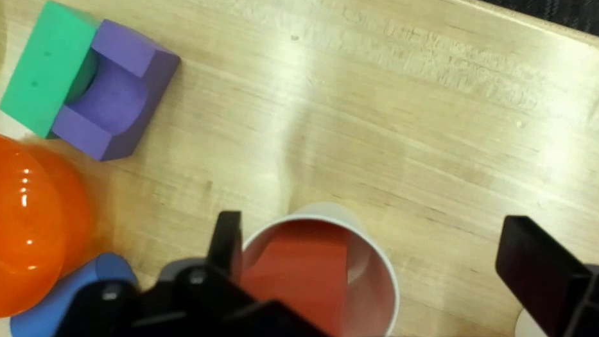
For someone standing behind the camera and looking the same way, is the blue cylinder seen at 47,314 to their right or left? Left
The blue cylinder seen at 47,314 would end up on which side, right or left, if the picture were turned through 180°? Right
